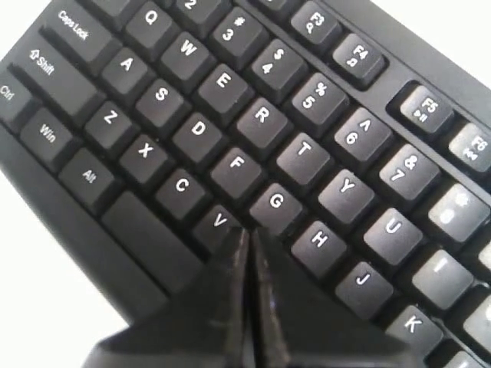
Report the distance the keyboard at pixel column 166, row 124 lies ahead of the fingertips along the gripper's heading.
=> 3.5 centimeters.
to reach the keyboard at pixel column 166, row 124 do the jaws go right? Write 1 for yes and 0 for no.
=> 0
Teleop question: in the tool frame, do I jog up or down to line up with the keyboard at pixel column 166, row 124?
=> Up.
